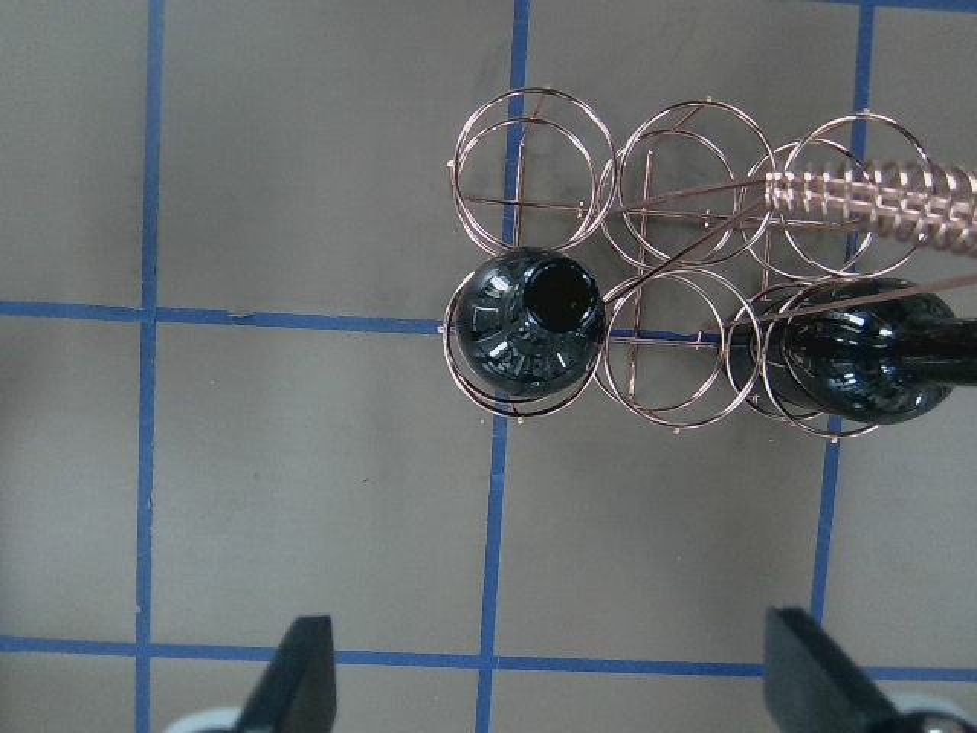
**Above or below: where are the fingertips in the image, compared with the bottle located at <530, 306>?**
below

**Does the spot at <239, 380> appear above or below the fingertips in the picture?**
above

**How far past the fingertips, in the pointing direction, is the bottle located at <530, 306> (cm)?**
8.2 cm

